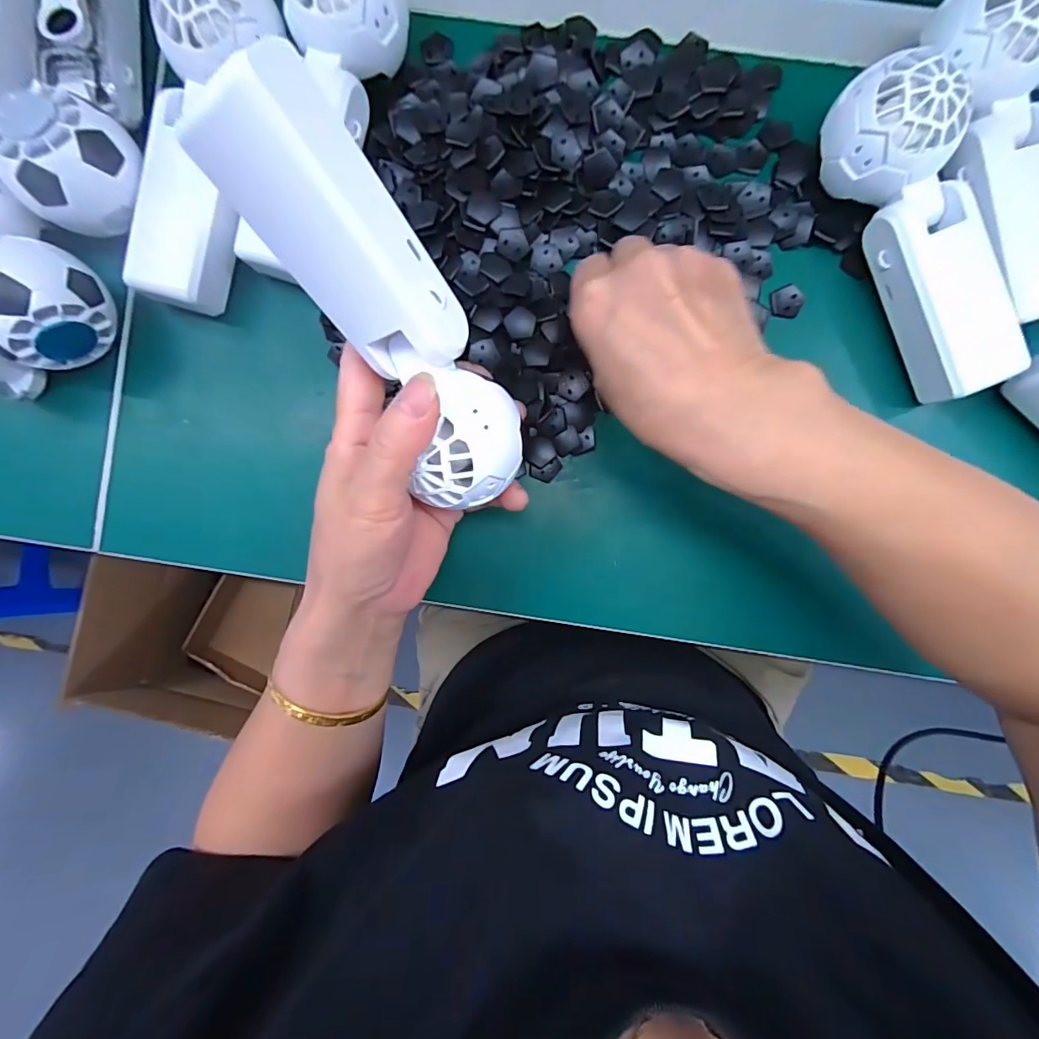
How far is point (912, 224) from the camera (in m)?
0.229
